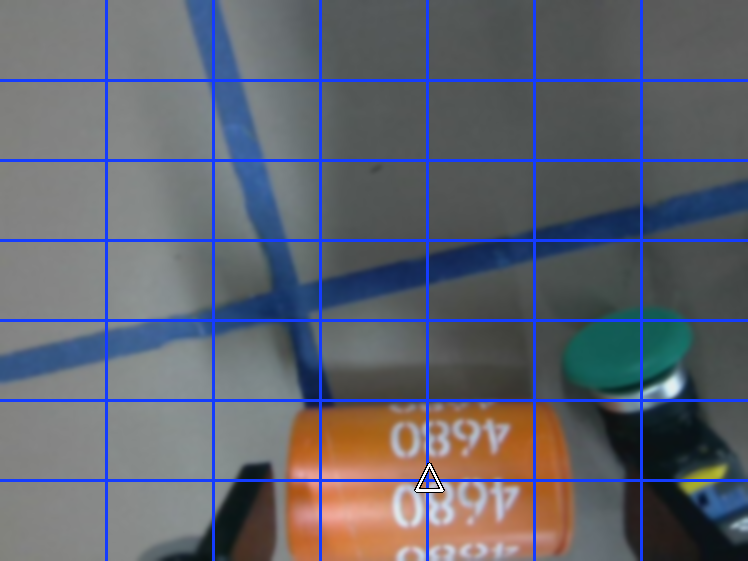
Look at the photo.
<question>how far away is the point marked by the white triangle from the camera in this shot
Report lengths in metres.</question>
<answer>0.159</answer>
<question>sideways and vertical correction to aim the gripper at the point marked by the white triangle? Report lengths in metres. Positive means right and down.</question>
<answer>[-0.004, 0.000]</answer>
